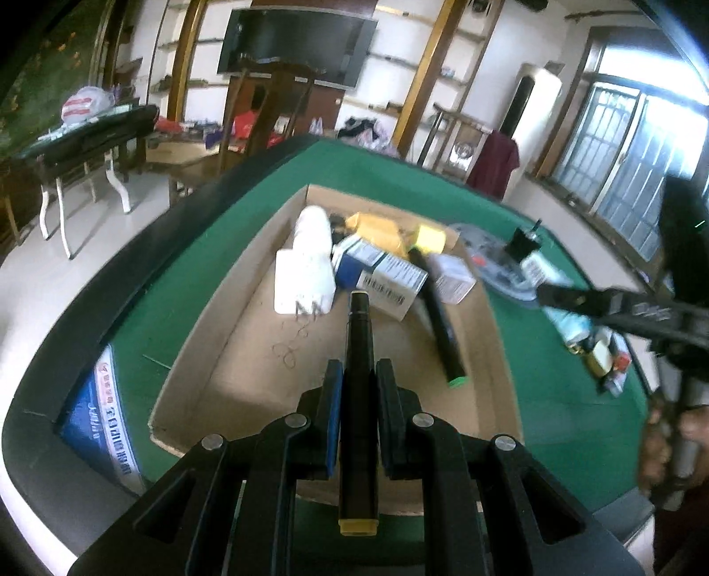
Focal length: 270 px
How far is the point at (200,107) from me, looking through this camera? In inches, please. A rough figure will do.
66

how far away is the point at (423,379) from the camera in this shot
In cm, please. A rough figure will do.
18

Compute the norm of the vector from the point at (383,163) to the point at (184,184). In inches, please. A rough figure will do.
32

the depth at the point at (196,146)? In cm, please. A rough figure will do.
153

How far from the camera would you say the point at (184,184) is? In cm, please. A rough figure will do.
85

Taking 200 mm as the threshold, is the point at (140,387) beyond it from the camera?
No.

